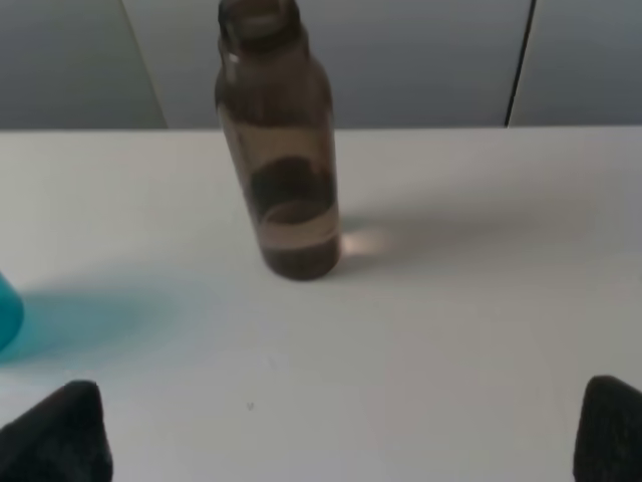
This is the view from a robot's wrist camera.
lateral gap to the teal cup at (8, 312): Left by 21.3 cm
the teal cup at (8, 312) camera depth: 43.0 cm
